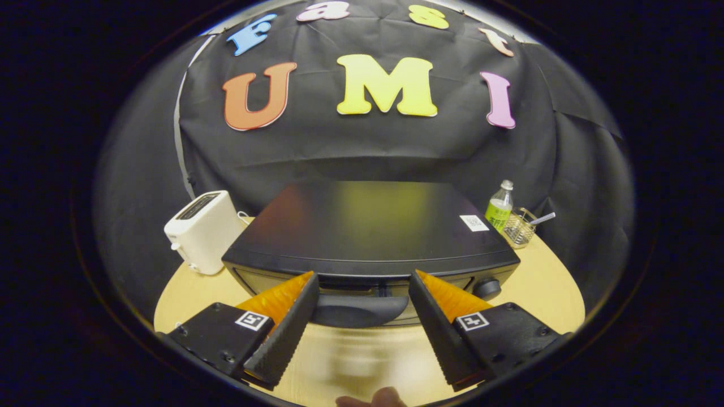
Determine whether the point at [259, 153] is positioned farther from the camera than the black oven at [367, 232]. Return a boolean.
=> true
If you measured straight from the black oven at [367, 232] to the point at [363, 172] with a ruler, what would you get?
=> 18.0 in
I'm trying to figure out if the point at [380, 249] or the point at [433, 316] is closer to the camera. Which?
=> the point at [433, 316]
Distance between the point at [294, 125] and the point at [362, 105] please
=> 9.6 in
